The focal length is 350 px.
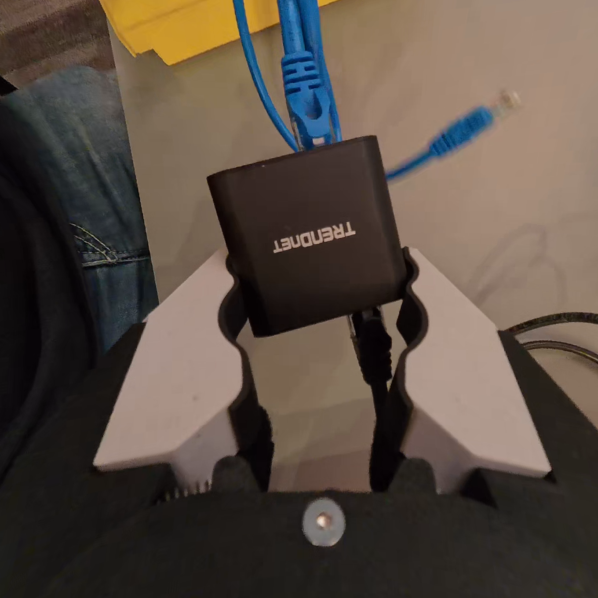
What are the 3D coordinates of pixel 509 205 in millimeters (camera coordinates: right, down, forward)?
(170, -75, 268)

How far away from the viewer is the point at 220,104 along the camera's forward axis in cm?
33.3

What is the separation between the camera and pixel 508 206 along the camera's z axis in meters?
0.27

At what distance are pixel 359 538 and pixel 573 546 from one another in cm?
3.1

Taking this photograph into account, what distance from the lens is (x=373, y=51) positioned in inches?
12.14

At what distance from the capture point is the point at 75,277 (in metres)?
0.32

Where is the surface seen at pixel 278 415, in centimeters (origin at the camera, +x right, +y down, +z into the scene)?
(-1.4, 9.0, 28.5)

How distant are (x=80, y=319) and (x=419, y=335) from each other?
30.6 cm

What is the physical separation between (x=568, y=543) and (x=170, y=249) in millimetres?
322

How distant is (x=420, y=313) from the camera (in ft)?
0.31

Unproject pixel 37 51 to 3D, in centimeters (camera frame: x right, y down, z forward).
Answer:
(-96.3, -92.3, 133.7)

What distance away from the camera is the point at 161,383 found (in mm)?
77

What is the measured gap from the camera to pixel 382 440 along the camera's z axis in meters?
0.26

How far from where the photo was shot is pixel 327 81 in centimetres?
11.2

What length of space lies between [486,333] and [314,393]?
0.685ft

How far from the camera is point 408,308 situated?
0.10m
